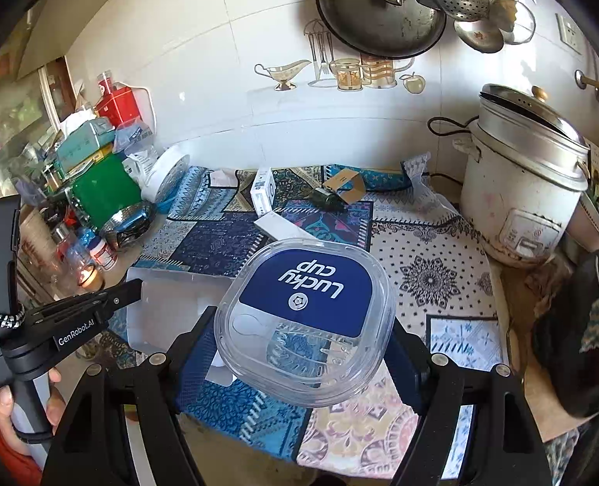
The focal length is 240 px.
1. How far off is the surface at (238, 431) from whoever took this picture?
216 millimeters
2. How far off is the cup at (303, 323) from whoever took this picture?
92 millimeters
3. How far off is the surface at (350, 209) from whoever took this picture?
496 millimeters
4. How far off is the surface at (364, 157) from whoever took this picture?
515 millimeters
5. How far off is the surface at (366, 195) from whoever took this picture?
525 millimeters
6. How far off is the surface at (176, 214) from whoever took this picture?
603 millimeters
